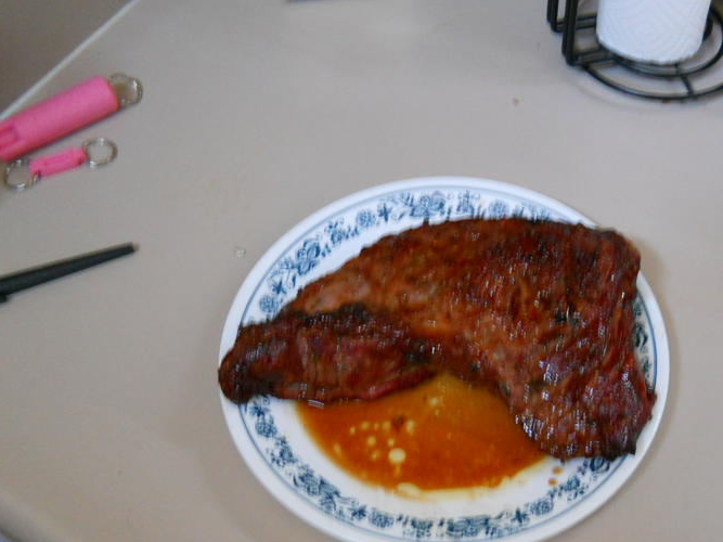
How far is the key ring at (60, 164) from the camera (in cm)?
71.0
